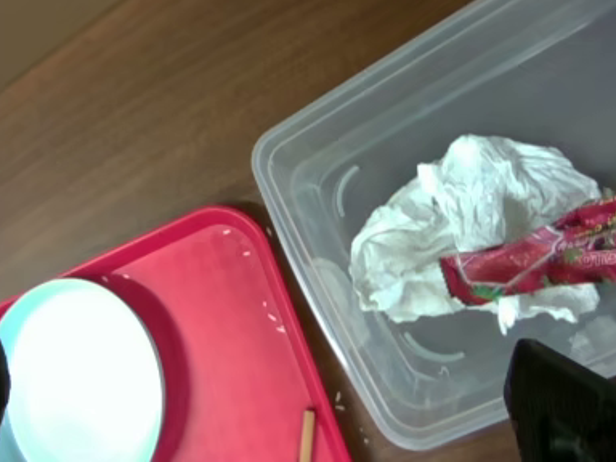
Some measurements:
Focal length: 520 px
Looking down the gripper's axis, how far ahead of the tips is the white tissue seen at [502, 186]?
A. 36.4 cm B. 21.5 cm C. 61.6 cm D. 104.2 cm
B
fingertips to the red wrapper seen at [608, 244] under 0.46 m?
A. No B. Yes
B
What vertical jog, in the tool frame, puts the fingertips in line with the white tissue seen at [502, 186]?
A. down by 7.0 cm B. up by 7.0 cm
A
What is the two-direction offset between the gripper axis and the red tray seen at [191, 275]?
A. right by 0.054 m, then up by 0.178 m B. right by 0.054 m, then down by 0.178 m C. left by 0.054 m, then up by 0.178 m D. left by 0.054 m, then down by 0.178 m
D
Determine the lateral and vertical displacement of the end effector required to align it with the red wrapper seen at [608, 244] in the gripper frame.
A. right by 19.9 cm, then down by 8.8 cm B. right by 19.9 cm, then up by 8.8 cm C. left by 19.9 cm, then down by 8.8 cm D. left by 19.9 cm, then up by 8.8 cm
A
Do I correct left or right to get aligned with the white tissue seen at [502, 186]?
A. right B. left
A
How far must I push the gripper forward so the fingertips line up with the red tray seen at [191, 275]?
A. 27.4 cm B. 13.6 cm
A
